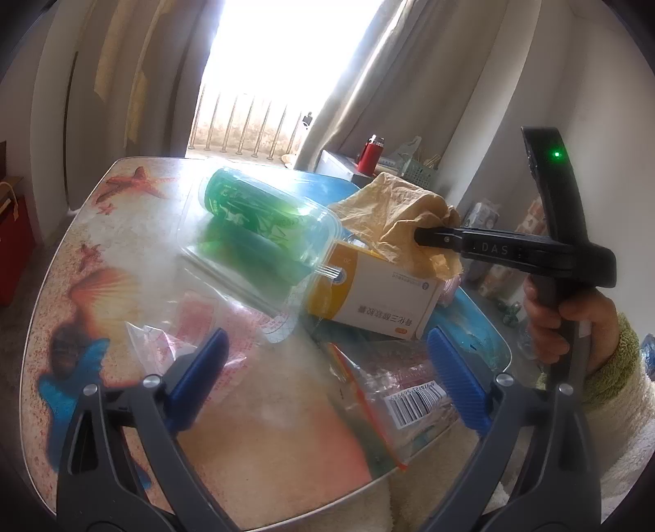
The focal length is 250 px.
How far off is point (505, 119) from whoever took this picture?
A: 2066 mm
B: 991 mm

B

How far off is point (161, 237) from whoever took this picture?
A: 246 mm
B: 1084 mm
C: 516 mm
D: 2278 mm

A

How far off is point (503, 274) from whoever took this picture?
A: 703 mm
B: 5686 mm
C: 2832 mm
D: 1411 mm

D

